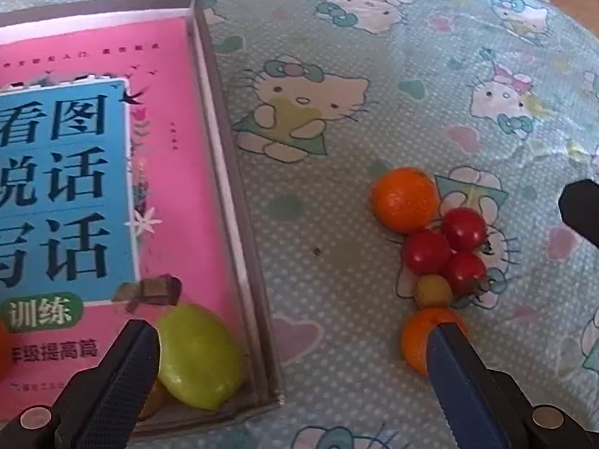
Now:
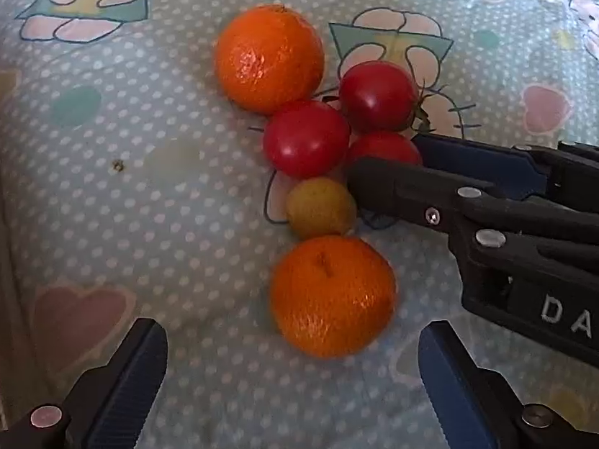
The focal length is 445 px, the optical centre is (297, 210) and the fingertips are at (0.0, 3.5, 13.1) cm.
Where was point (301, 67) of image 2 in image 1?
[426, 211]
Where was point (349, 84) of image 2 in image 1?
[448, 220]
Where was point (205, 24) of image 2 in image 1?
[361, 166]
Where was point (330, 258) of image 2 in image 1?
[438, 318]
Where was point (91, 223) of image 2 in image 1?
[300, 283]
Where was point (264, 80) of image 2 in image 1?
[406, 215]
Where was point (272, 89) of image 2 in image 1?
[409, 221]
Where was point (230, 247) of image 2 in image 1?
[376, 308]
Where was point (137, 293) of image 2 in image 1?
[325, 328]
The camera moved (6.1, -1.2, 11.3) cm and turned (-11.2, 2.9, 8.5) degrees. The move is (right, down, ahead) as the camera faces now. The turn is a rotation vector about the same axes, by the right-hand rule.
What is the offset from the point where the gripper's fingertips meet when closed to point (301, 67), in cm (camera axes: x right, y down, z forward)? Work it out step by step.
Match in image 1: (426, 211)
Lens distortion: small
Corrected for the turn = (426, 211) rotated by (11.2, -2.9, -8.5) degrees = (397, 106)
Disparity in x = 397 - 301 = 96 px
Pixels from centre = 397 - 297 = 100 px
Depth = (focal length * move right - pixels from centre * move ahead) / disparity = (445 * 6.1 - 100 * 11.3) / 96 = (2714.5 - 1130) / 96 = 1584.5 / 96 = 16.5 cm
Right of the camera ~ 0.1 cm
Down from the camera ~ -5.5 cm
From the fingertips = (right, down, depth) - fingertips = (0.1, -5.5, 16.5) - (0.0, 3.5, 13.1) = (0.1, -9.0, 3.4) cm
Would closing now pinch that exact spot? no
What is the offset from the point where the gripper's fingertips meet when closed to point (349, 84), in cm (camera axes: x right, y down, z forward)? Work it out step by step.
Match in image 1: (448, 220)
Lens distortion: too large to triangulate
Estimated depth ~ 17.0 cm
Right of the camera ~ 2.1 cm
Down from the camera ~ -5.0 cm
From the fingertips = (right, down, depth) - fingertips = (2.1, -5.0, 17.0) - (0.0, 3.5, 13.1) = (2.1, -8.5, 3.9) cm
Would closing now pinch that exact spot? no
